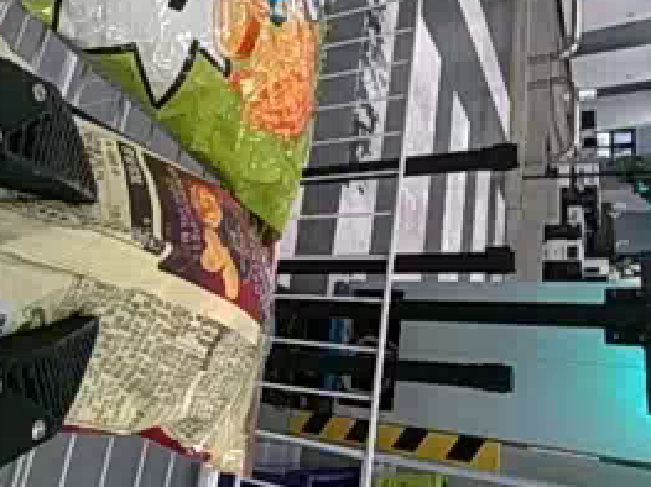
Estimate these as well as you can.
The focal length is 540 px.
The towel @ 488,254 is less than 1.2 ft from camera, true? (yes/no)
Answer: I don't see any towel in this image.
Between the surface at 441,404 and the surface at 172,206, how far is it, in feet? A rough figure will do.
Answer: 6 ft
